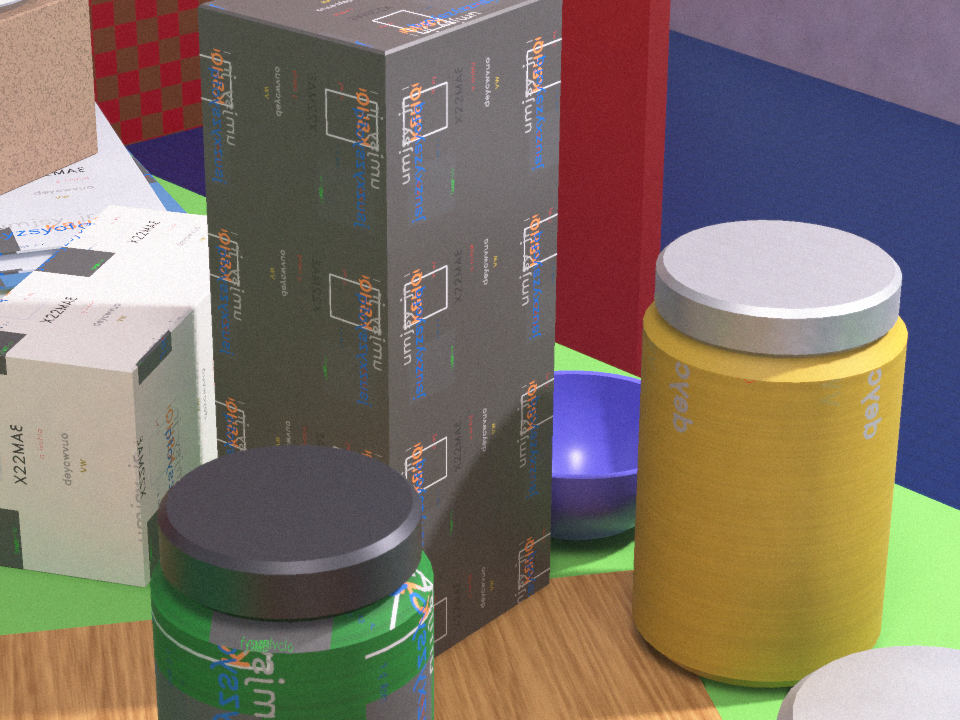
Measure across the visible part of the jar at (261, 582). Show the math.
True size: about 6.4 cm
Edge pixels: (150, 582), (433, 582)
Size in pixels = 433 - 150 = 283 px
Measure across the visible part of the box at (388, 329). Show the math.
True size: about 10.3 cm
Edge pixels: (212, 329), (554, 329)
Size in pixels = 554 - 212 = 342 px
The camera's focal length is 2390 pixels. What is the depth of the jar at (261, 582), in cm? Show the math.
Depth = focal length * true size / size in pixels = 2390 * 6.4 / 283 = 54.0 cm
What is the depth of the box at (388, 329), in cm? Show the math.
Depth = focal length * true size / size in pixels = 2390 * 10.3 / 342 = 72.0 cm
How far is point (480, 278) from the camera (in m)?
0.689
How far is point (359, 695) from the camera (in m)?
0.524
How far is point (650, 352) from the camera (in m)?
0.689
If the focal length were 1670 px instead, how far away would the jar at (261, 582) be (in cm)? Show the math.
Depth = focal length * true size / size in pixels = 1670 * 6.4 / 283 = 37.8 cm
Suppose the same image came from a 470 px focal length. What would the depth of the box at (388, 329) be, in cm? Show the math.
Depth = focal length * true size / size in pixels = 470 * 10.3 / 342 = 14.2 cm
